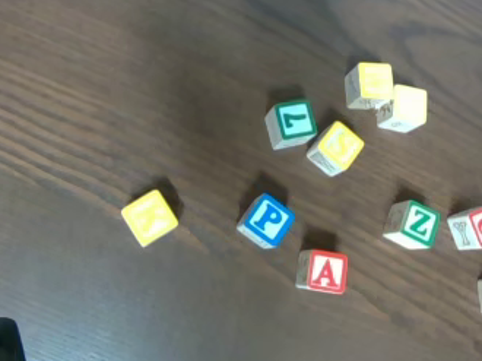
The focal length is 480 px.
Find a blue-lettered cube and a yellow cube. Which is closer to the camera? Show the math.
Blue-lettered cube: pixel (266, 221), depth ~ 35.2 cm
Yellow cube: pixel (402, 113), depth ~ 39.3 cm
Comparison: 35.2 < 39.3
Closer to the camera: blue-lettered cube
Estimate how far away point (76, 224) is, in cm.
35.1
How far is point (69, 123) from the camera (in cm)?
36.4
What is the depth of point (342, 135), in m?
0.378
